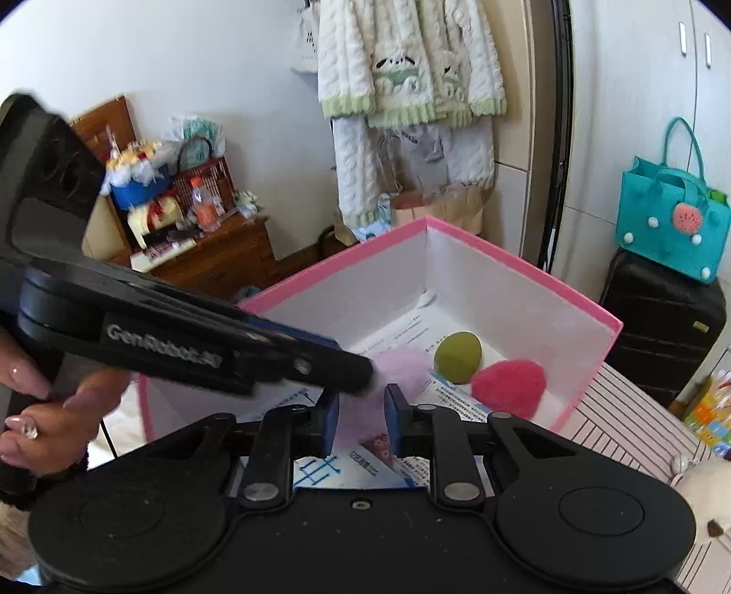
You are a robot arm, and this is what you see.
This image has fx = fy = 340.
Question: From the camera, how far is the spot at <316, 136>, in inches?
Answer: About 51.5 inches.

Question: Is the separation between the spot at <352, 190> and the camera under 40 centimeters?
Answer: No.

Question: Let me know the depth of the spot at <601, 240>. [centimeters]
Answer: About 80.3 centimeters.

